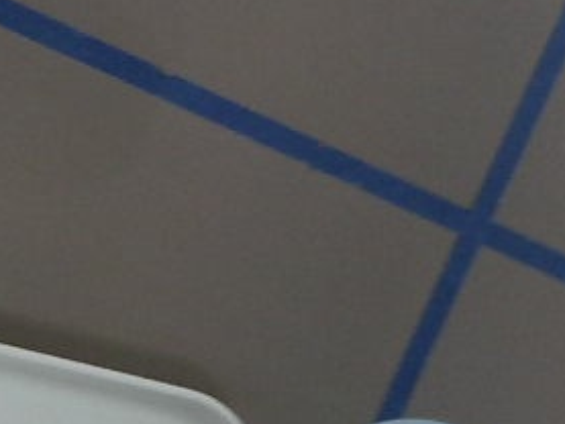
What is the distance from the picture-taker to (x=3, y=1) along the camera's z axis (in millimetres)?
335

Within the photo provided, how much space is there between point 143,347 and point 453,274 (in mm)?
129

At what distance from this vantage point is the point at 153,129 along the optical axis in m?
0.354

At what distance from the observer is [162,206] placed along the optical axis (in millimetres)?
358

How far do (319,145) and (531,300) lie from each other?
0.372 feet

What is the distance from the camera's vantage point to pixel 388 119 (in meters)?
0.377

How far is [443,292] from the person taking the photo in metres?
0.392

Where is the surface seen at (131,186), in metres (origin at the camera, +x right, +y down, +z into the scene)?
(-0.057, -0.010, 0.355)

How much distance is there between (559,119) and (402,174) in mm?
71

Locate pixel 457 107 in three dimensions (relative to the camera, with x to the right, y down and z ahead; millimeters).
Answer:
(70, -42, 385)

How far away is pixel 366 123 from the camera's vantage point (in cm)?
37.5

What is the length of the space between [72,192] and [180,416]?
3.87 inches

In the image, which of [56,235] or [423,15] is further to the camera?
[423,15]

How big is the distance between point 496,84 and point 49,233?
18.7 centimetres

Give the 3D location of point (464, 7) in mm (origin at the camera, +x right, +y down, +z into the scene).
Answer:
(72, -81, 381)

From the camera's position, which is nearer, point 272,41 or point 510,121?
point 272,41

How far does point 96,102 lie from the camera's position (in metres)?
0.348

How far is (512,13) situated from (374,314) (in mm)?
134

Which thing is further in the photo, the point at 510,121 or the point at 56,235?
the point at 510,121

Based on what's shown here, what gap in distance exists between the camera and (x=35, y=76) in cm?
34.1

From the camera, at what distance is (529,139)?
0.394 metres
